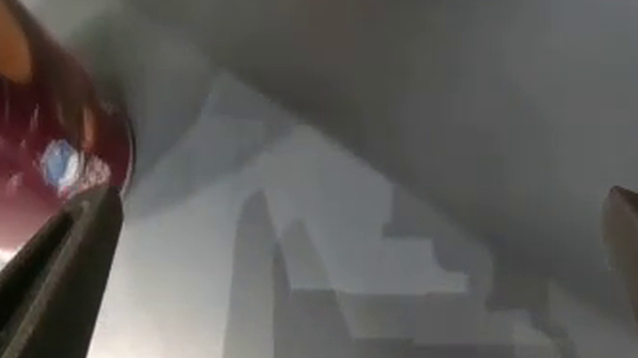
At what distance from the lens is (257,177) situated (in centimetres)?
23.5

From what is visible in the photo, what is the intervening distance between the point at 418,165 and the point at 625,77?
0.301ft

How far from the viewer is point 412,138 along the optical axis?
24.0cm

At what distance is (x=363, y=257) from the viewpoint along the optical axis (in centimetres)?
22.3

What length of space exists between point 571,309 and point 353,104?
4.35 inches

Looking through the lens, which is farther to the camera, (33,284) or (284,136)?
(284,136)

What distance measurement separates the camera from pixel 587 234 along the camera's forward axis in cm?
22.5

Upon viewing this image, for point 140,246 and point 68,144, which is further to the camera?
point 140,246

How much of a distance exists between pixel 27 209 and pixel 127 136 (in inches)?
2.25

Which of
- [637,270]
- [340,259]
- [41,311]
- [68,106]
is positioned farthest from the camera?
[340,259]

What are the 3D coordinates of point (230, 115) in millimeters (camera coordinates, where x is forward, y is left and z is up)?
(245, 34, 24)

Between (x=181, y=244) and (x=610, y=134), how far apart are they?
0.167 m

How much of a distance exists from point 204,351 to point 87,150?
0.255 feet

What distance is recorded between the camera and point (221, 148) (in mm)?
240

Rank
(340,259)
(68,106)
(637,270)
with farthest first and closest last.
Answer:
(340,259) > (68,106) > (637,270)

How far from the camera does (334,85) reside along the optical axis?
0.249 meters

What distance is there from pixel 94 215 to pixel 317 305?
11.9 cm

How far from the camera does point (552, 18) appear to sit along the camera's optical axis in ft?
0.850

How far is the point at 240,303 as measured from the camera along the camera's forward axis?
0.217m

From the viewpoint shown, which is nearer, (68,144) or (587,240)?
(68,144)

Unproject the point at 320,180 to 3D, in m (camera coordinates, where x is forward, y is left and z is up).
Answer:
(0.234, -0.001, -0.001)

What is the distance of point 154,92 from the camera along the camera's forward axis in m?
0.250

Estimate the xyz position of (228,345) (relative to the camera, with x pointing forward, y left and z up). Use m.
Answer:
(0.212, 0.031, -0.058)
